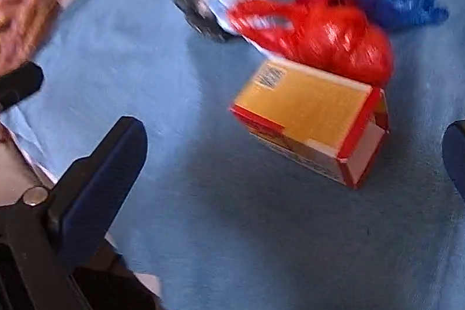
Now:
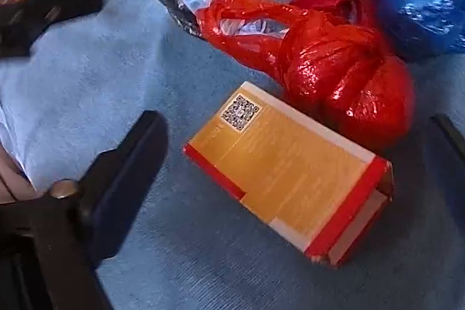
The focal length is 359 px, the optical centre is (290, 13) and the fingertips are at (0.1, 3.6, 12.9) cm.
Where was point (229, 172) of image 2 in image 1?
[270, 115]
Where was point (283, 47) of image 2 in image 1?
[293, 30]
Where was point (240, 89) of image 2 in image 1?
[267, 61]
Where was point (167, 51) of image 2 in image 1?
[193, 52]
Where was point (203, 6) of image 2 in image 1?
[227, 8]
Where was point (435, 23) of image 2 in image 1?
[402, 3]
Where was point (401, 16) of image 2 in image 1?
[377, 1]
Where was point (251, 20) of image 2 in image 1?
[263, 17]
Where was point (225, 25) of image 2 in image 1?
[246, 21]
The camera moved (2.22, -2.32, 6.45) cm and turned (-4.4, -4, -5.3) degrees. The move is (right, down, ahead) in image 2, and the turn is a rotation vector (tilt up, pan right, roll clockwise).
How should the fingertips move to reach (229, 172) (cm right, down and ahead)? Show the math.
Same point in image 1: (270, 115)
Lens distortion: too large to triangulate
Estimated depth ≈ 11.9 cm
Right of the camera ≈ -2.2 cm
Down from the camera ≈ 5.7 cm
Offset = (right, down, depth) − fingertips = (-2.2, 5.7, 11.9) − (0.1, 3.6, 12.9) = (-2.3, 2.1, -1.0) cm
If I closed now, would that point be between the fingertips? maybe
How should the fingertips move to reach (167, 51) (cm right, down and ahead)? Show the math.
Same point in image 1: (193, 52)
Lens distortion: small
Without the rotation = (193, 52) rotated by (4.4, 4, 5.3) degrees = (218, 16)
Parallax in x = 218 − 167 = 51 px
Pixels from centre = 218 − 290 = -72 px
Depth = (focal length × move right − pixels from centre × move ahead) / parallax = (359 × 2.22 − (-72) × 6.45) / 51 = (796.98 − (-464.4)) / 51 = 1261.38 / 51 = 24.7 cm
Right of the camera ≈ -8.9 cm
Down from the camera ≈ 2.7 cm
Offset = (right, down, depth) − fingertips = (-8.9, 2.7, 24.7) − (0.1, 3.6, 12.9) = (-9.0, -0.9, 11.8) cm
If I closed now, would that point be between the fingertips? no
